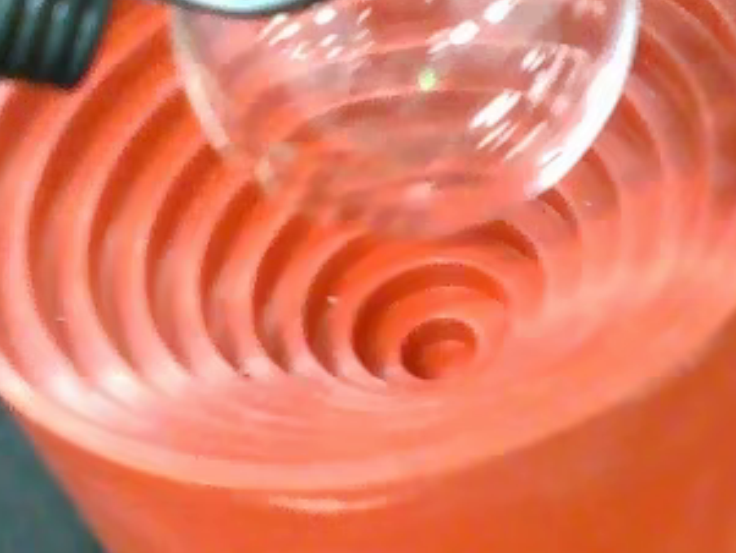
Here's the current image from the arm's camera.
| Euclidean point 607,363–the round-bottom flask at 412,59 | 4 cm |
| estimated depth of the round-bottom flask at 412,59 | 15 cm |
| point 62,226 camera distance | 17 cm |
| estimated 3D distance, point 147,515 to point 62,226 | 4 cm |
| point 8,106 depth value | 17 cm |
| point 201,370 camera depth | 16 cm |
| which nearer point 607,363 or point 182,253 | Point 607,363 |
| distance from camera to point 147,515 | 14 cm |
